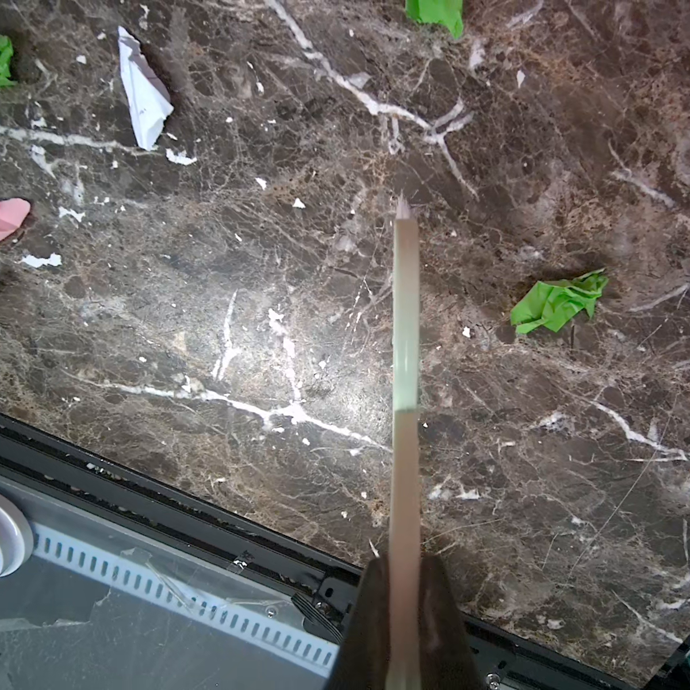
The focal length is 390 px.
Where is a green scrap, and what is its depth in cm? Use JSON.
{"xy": [559, 302], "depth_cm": 27.1}
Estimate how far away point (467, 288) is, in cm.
28.5
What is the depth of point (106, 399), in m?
0.324
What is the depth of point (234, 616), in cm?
37.8
